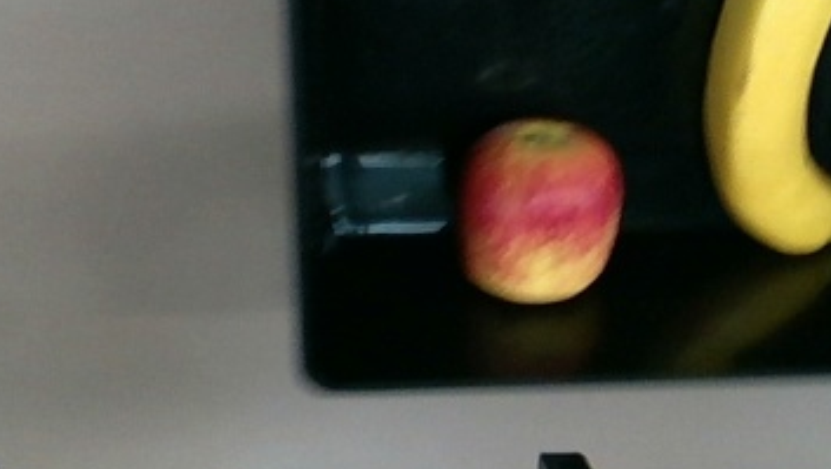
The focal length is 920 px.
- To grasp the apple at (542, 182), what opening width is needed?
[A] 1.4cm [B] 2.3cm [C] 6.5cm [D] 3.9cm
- C
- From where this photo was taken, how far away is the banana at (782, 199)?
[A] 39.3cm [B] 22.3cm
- A
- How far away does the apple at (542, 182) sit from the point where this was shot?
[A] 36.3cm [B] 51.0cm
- A
